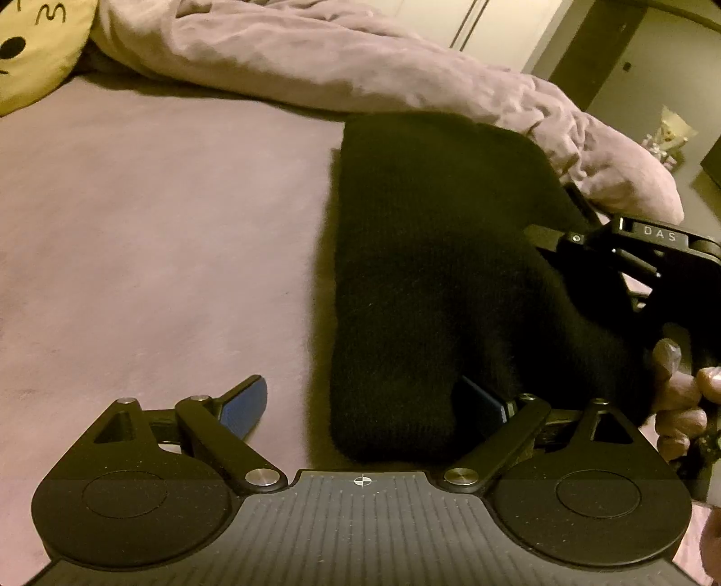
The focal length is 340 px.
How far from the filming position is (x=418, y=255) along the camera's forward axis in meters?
0.153

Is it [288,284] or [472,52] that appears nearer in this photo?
[288,284]

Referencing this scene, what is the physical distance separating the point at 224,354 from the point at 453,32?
212.8 cm

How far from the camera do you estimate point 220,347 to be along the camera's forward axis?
16.5 centimetres

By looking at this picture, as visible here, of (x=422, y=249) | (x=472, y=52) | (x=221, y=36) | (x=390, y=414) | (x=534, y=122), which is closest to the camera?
(x=390, y=414)

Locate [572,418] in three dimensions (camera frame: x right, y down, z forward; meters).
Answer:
(0.062, 0.036, 0.082)

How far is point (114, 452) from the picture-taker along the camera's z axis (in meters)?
0.057

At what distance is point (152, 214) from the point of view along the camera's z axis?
205mm

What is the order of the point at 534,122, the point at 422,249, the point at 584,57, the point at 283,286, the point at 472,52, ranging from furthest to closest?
1. the point at 584,57
2. the point at 472,52
3. the point at 534,122
4. the point at 283,286
5. the point at 422,249

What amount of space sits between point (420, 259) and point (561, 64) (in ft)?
13.614

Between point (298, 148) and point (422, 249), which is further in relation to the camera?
point (298, 148)

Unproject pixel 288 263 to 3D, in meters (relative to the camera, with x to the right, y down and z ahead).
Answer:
(-0.049, -0.023, 0.220)

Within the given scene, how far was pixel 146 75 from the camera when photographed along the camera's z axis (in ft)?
1.087

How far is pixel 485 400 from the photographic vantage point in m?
0.109

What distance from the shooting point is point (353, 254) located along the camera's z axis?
0.515ft

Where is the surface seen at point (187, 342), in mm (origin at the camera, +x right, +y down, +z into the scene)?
(-91, 23, 159)

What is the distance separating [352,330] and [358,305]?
1.2cm

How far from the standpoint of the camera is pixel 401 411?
0.392ft

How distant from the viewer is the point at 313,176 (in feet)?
0.978

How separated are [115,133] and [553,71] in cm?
417.6

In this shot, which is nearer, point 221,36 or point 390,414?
point 390,414

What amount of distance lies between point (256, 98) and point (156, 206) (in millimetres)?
258

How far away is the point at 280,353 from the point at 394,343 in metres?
0.072
